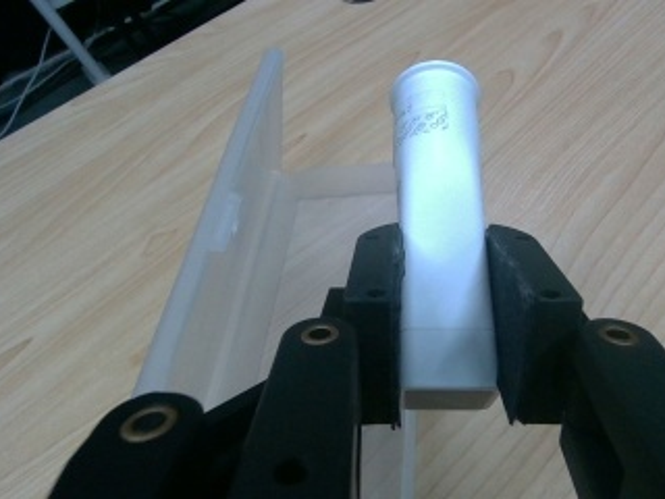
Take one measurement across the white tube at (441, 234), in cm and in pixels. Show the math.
Physical span ~ 1.8 cm
Opposite edges: (404, 236), (483, 233)
Span in the image = sqrt((483 - 404)**2 + (236 - 233)**2) = 79 px
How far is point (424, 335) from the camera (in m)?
0.091
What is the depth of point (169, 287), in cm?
22.4
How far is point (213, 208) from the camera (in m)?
0.128
